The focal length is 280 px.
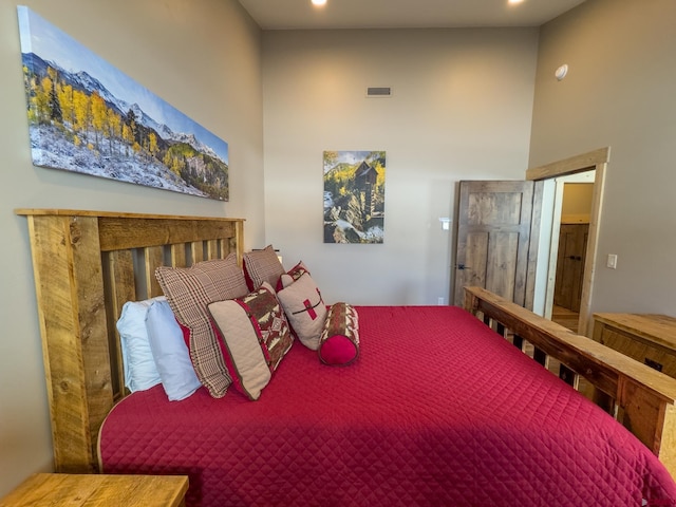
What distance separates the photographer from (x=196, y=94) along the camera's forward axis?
185 cm

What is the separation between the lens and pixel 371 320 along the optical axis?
1.92m

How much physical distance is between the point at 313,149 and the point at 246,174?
901mm

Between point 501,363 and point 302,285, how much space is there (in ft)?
3.64

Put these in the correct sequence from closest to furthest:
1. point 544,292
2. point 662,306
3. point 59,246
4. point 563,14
point 59,246 < point 662,306 < point 563,14 < point 544,292

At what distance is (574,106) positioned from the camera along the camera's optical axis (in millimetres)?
2613

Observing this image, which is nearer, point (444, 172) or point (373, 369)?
point (373, 369)

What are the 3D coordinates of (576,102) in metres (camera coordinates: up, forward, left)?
(1.42, 2.59, -2.24)

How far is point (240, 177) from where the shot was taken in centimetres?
263

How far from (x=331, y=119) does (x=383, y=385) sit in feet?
9.69

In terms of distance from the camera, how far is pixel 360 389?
1.12 meters

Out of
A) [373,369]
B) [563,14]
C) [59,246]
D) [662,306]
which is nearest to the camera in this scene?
[59,246]

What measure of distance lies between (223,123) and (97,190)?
1401 millimetres

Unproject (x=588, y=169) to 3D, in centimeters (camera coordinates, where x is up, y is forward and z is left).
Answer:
(76, 250, -228)

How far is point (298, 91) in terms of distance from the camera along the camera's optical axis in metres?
3.18

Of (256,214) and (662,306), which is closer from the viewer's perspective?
(662,306)

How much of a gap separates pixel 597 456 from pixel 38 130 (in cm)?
208

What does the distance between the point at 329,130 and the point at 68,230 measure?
2826mm

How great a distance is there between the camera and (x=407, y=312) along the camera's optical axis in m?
2.09

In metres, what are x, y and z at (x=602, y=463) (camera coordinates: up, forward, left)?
(-0.67, 0.88, -0.85)

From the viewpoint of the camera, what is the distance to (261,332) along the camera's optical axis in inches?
47.8

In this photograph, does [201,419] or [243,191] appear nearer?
[201,419]

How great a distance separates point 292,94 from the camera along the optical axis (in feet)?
10.5
